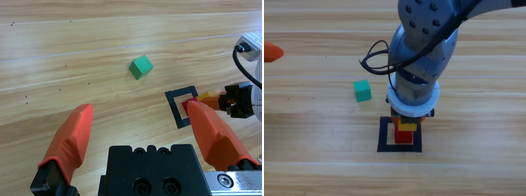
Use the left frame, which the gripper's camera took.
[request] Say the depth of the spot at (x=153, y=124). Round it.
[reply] 40 centimetres
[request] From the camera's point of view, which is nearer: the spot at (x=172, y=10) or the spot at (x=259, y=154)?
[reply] the spot at (x=259, y=154)
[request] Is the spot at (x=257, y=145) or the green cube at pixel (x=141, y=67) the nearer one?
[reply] the green cube at pixel (x=141, y=67)
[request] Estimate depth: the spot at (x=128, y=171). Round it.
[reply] 7 centimetres
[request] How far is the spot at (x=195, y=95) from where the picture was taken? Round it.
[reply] 46 centimetres
